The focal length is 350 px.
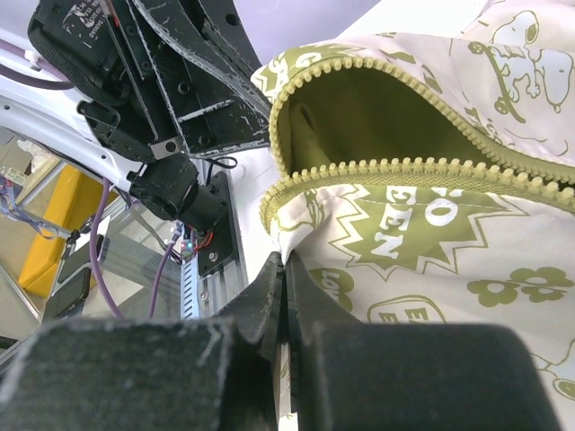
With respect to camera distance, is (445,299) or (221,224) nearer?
(445,299)

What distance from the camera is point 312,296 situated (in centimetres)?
9.4

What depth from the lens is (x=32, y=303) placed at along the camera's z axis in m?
2.40

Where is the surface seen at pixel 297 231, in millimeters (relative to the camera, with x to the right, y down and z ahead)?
(3, 5, 126)

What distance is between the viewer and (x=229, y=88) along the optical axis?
0.16 m

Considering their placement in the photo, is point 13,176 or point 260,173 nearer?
point 260,173

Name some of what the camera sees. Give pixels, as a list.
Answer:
- open olive zipper teeth (404, 165)

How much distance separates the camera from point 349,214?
131 millimetres

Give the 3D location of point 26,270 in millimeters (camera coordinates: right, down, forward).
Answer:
(-1875, 377, 2471)

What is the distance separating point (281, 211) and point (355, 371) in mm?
100

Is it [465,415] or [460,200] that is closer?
[465,415]

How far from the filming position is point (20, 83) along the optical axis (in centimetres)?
32.1

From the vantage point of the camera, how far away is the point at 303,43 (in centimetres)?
70.2

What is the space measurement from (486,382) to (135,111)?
33.1 centimetres

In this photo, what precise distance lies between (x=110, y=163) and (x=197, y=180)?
116 millimetres

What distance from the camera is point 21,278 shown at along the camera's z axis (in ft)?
8.05

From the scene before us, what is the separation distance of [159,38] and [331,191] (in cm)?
13.5

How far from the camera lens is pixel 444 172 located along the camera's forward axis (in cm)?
11.7
